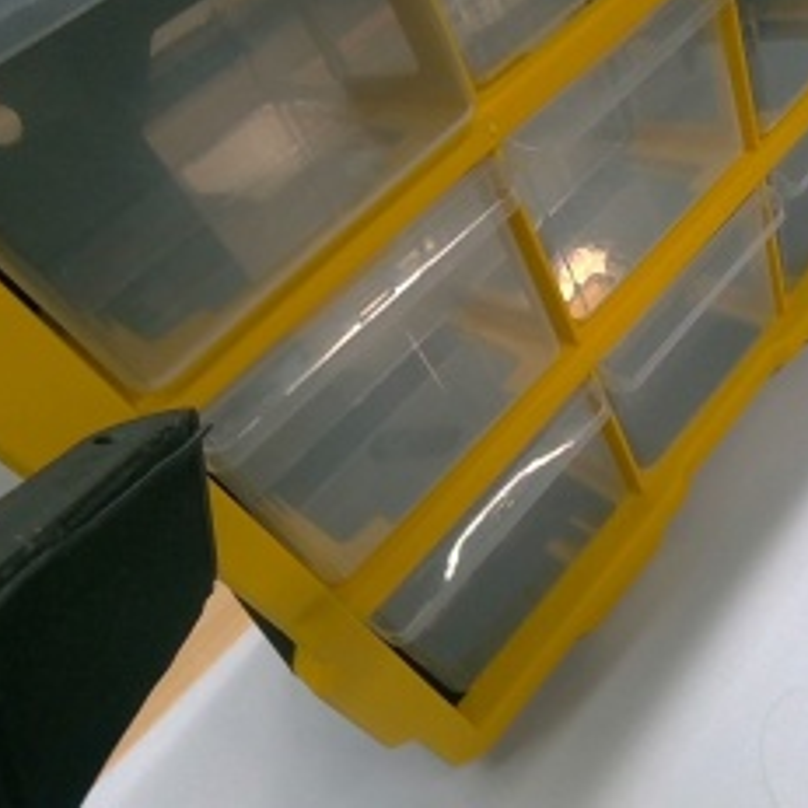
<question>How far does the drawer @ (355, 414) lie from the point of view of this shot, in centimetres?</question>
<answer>22 centimetres</answer>
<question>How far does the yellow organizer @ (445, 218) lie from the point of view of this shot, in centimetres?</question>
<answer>21 centimetres</answer>
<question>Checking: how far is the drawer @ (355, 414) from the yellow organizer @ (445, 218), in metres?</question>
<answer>0.06 metres</answer>
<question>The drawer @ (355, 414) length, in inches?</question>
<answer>4 inches</answer>
